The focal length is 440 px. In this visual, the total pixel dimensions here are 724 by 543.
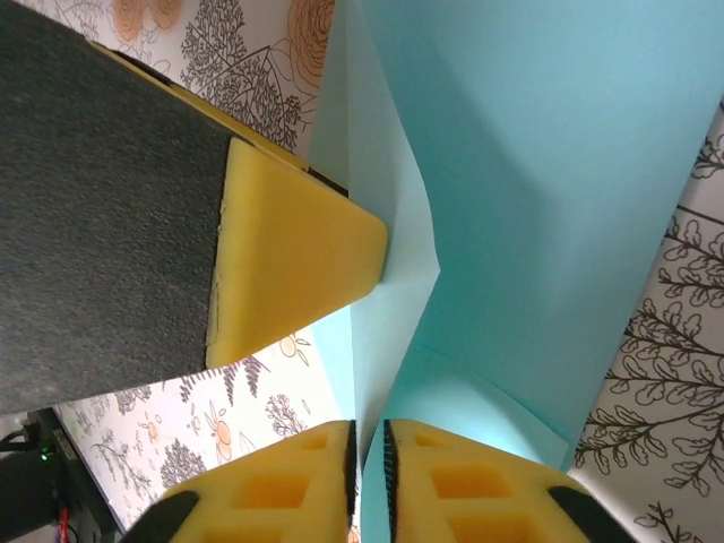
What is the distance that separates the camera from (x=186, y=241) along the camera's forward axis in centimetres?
6.3

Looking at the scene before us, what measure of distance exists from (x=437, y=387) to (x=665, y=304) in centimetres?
5.4

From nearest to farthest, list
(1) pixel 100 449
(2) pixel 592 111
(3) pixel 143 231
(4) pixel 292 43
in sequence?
(3) pixel 143 231
(2) pixel 592 111
(4) pixel 292 43
(1) pixel 100 449

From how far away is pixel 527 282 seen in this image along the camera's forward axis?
96mm

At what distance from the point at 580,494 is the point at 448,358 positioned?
0.165 feet

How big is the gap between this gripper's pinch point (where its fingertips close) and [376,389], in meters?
0.013

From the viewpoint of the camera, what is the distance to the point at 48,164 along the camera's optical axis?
0.057 m

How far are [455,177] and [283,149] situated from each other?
4.6cm

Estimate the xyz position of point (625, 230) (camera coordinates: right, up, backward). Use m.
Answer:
(0.049, 0.008, -0.082)

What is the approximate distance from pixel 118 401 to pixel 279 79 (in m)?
0.238

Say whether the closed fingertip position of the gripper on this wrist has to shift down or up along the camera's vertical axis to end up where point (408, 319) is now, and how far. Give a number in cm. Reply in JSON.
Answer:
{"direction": "up", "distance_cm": 2.4}

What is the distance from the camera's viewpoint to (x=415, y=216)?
105mm

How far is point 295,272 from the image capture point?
0.074m

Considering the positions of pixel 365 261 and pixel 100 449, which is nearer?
pixel 365 261

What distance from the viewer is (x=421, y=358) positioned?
114mm

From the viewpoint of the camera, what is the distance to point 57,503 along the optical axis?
13.79 inches

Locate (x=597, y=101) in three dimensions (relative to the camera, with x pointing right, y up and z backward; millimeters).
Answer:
(44, 32, -83)

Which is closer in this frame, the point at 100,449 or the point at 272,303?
the point at 272,303

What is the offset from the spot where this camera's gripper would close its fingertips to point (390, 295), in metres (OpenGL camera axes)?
(0.005, 0.030, -0.011)

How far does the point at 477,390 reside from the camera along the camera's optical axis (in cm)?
10.4

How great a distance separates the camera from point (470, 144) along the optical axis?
100 mm

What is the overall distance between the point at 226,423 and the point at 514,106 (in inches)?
6.54

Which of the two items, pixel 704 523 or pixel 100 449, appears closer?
pixel 704 523

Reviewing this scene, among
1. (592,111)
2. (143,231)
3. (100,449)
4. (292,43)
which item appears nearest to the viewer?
(143,231)

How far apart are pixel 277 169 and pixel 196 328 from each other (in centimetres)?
2.7

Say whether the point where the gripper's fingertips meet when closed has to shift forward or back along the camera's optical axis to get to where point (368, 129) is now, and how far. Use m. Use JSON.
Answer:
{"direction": "forward", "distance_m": 0.024}

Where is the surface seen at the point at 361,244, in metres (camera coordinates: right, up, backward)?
(-0.001, 0.005, -0.087)
